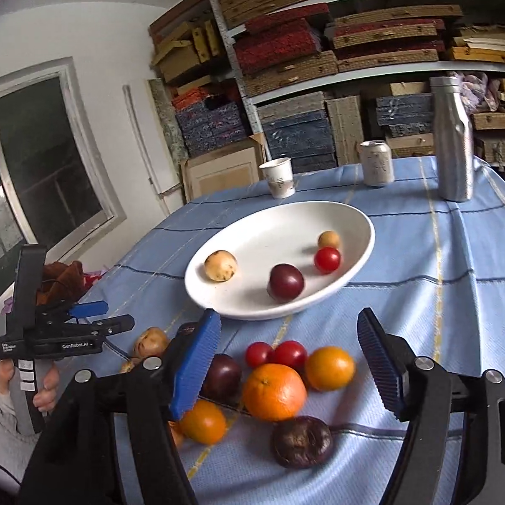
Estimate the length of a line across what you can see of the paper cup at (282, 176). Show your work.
Physical size ≈ 6.1 cm
Endpoints: (267, 183), (292, 173)
Apparent size = √((292 − 267)² + (183 − 173)²) = 27 px
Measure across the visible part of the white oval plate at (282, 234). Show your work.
Physical size ≈ 24.0 cm
Endpoints: (187, 292), (374, 230)
Apparent size = √((374 − 187)² + (292 − 230)²) = 197 px
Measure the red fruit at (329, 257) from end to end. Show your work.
Physical size ≈ 3.1 cm
Endpoints: (318, 269), (337, 250)
Apparent size = √((337 − 318)² + (269 − 250)²) = 27 px
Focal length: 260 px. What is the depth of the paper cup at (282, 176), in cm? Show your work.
Distance from the camera = focal length × physical size ÷ apparent size = 260 × 6.1 ÷ 27 = 58.7 cm
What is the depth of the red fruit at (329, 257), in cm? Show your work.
Distance from the camera = focal length × physical size ÷ apparent size = 260 × 3.1 ÷ 27 = 29.9 cm
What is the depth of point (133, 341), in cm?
29.0
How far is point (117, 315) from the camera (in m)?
0.36
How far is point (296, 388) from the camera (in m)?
0.16
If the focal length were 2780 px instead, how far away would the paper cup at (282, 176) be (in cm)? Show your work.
Distance from the camera = focal length × physical size ÷ apparent size = 2780 × 6.1 ÷ 27 = 628.1 cm
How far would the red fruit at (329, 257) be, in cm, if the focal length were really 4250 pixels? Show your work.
Distance from the camera = focal length × physical size ÷ apparent size = 4250 × 3.1 ÷ 27 = 488.0 cm
